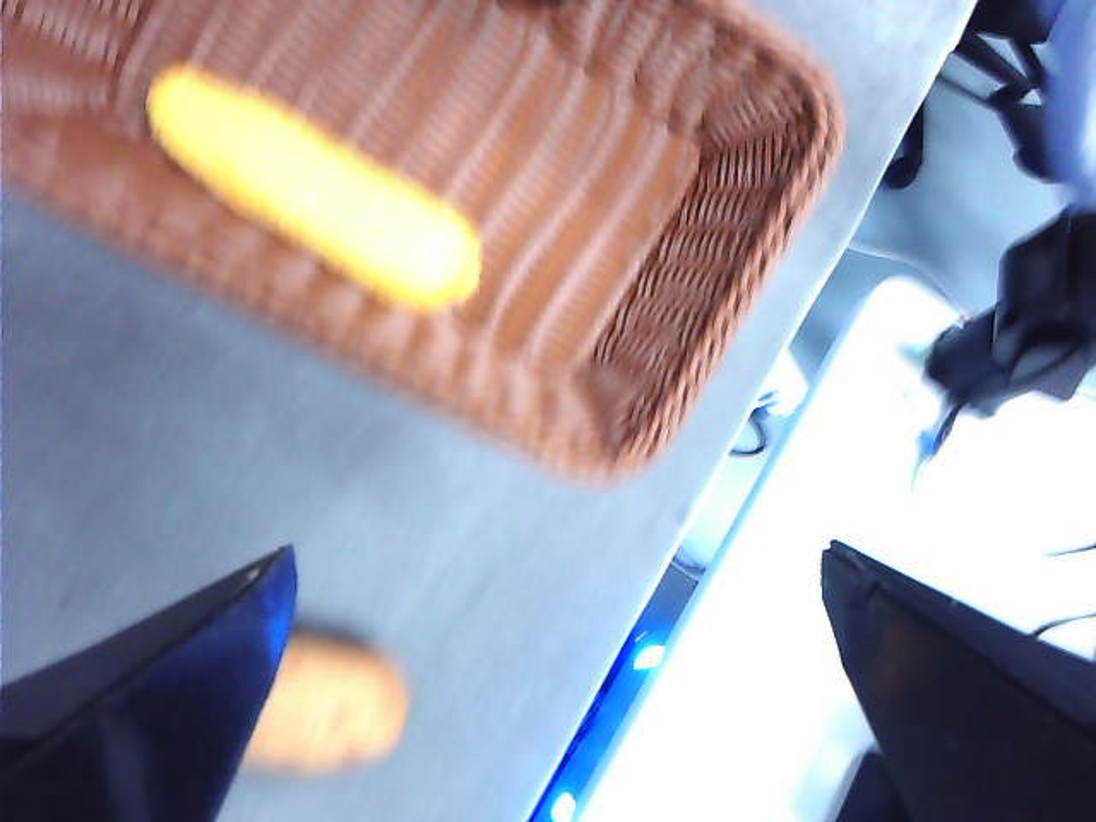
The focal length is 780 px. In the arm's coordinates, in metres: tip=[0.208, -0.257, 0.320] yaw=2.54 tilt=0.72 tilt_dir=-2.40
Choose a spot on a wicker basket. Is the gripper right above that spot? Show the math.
Wicker basket: at (634, 149)
Going straight down, the gripper lands at: (451, 651)
Gap right in the picture ≈ 0.083 m
Gap up in the picture ≈ 0.259 m
Picture right, in the arm's axes = (cos(yaw), sin(yaw)) = (cos(2.54), sin(2.54)) = (-0.824, 0.566)
Picture up, in the arm's axes = (-sin(yaw), cos(yaw)) = (-0.566, -0.824)
Move = gap right × picture right + gap up × picture up = 0.083 × (-0.824, 0.566) + 0.259 × (-0.566, -0.824) = (-0.215, -0.166) m
Target = tip + move = (0.208, -0.257) + (-0.215, -0.166) = (-0.007, -0.423) m
Length of the move = √((-0.215)² + (-0.166)²) = 0.272 m
Lined up (within 0.02 m)? 0.272 ≥ 0.02, so no
